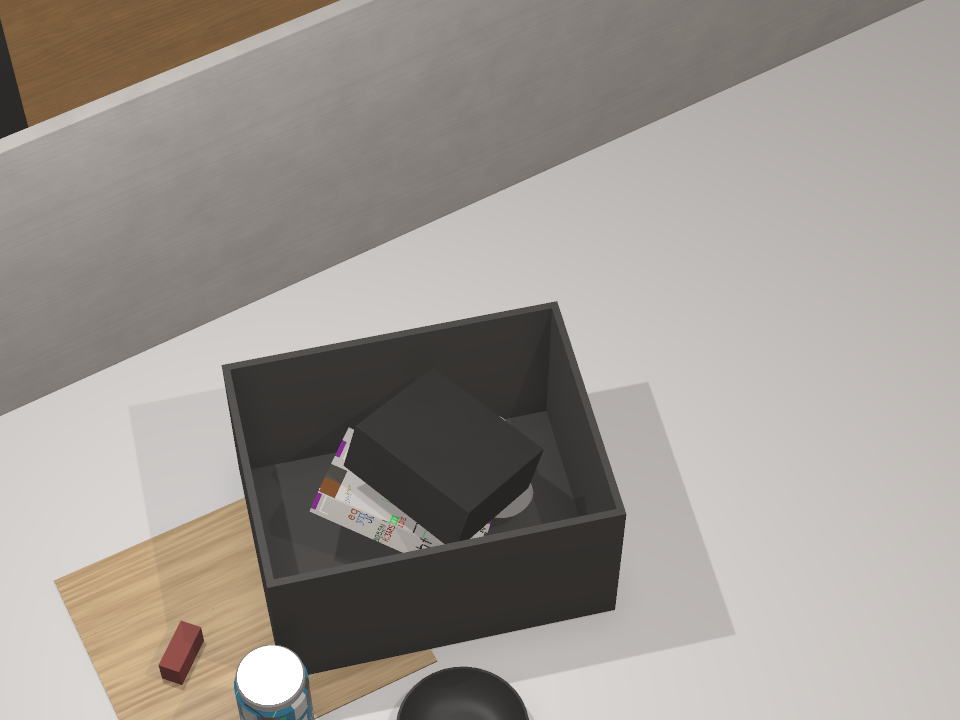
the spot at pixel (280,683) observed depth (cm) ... 226
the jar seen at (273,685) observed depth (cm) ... 226
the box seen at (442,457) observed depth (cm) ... 236
